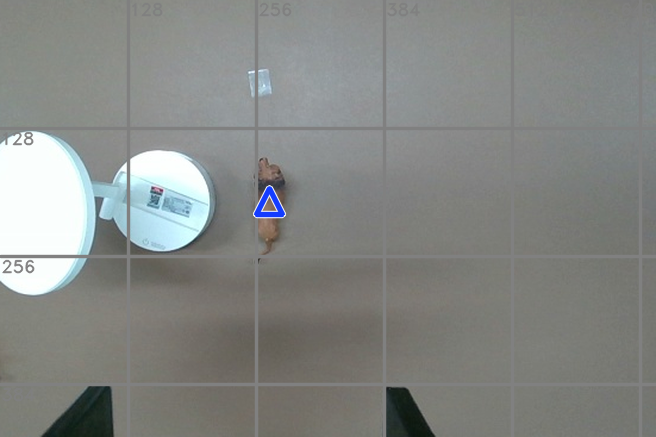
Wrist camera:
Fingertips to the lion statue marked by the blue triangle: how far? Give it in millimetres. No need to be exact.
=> 354 mm
